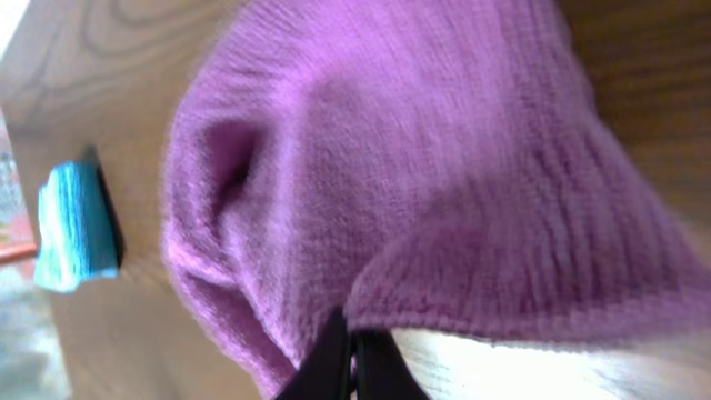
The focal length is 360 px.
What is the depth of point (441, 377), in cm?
15.8
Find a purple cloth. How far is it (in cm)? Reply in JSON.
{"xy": [406, 185], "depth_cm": 14.4}
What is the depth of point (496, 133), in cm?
12.1
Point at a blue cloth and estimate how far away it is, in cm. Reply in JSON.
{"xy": [78, 259], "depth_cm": 36.1}
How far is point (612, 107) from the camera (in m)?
0.104
